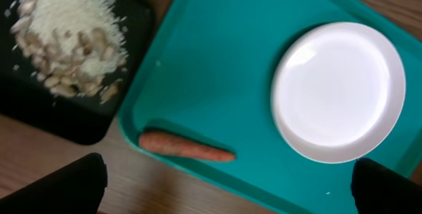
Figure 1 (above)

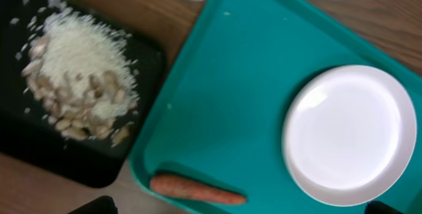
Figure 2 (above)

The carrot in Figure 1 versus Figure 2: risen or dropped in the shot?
Risen.
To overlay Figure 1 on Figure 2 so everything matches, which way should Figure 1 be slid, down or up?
Down.
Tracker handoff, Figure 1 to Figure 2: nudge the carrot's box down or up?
Down.
